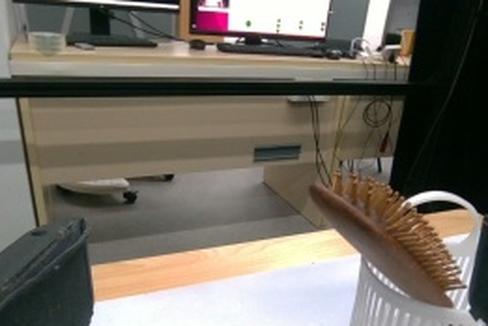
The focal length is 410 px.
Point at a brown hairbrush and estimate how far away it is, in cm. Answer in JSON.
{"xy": [365, 210], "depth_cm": 25.1}
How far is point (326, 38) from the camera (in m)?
1.821
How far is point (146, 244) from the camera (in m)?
1.646
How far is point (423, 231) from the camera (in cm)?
25.6
